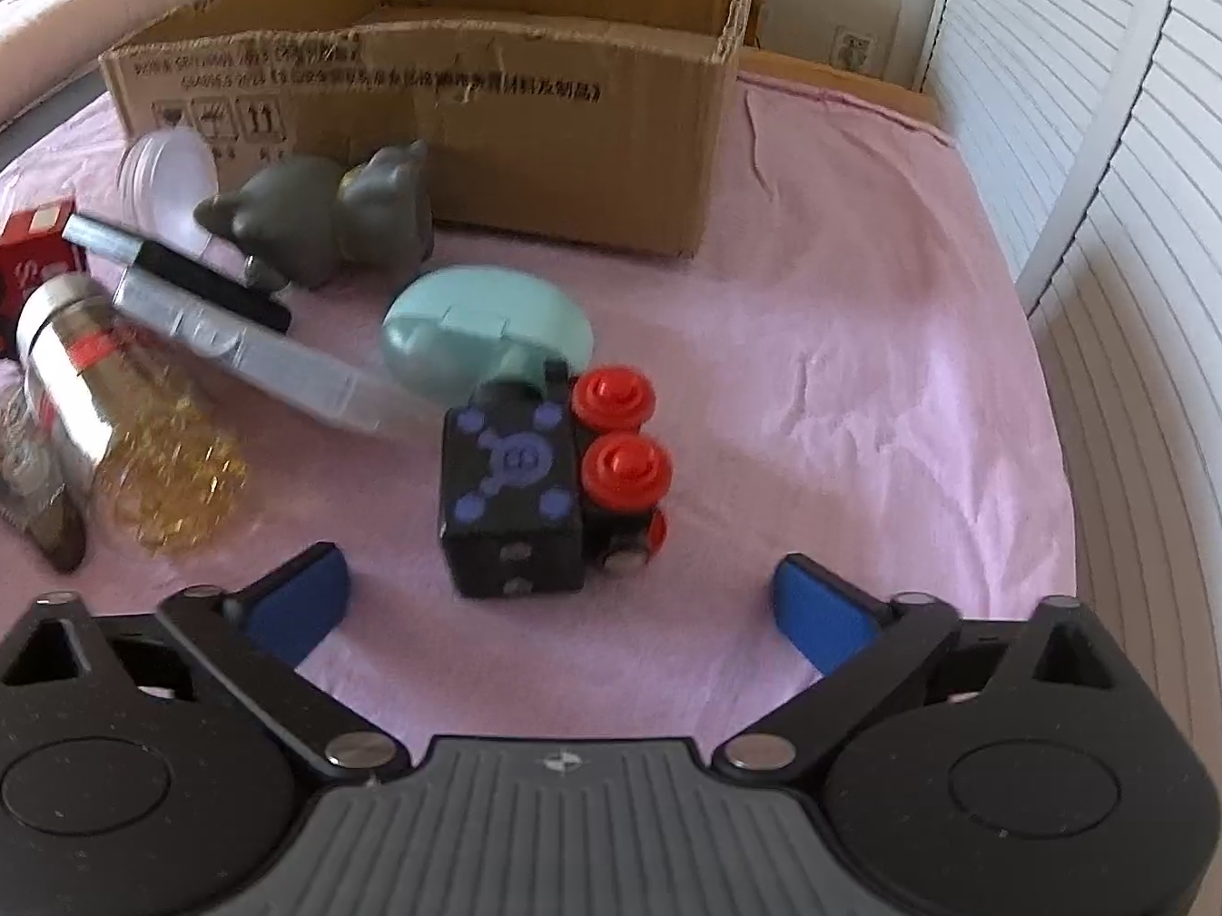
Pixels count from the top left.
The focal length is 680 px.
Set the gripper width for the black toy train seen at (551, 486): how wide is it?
5 cm.
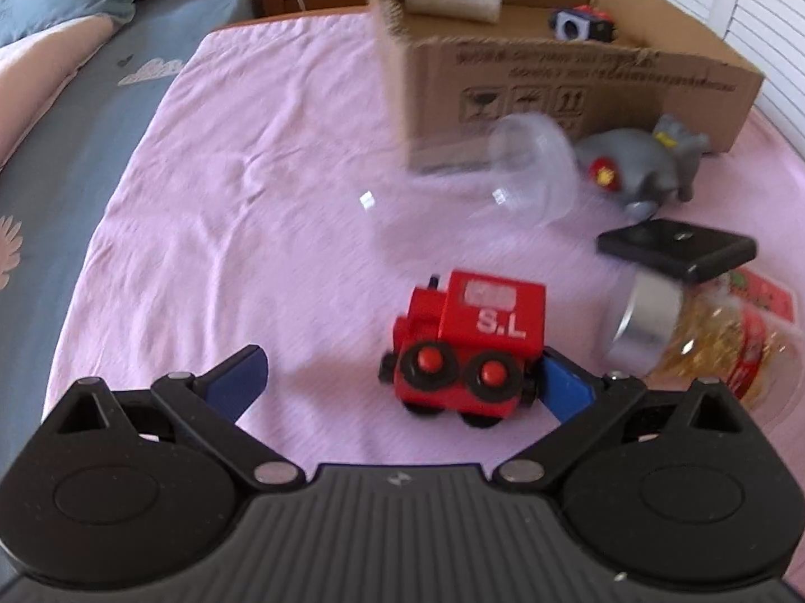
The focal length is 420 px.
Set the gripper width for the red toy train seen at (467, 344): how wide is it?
5 cm.
